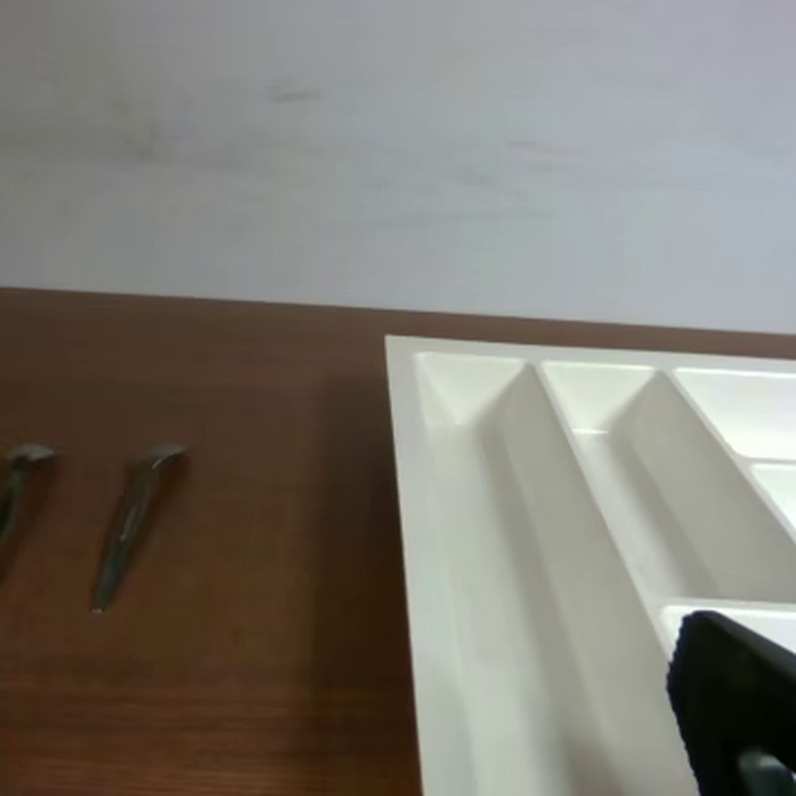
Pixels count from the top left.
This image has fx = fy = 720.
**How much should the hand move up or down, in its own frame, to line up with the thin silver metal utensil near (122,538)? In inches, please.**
Shift 5.8 inches down.

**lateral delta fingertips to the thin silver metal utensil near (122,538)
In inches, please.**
Maybe 4.3 inches to the left.

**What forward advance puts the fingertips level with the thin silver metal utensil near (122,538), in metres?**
0.220 metres forward.

